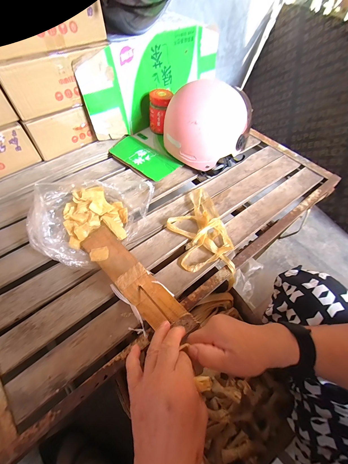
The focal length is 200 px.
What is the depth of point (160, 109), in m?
0.585
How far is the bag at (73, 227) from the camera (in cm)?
42.7
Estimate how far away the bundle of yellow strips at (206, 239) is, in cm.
43.9
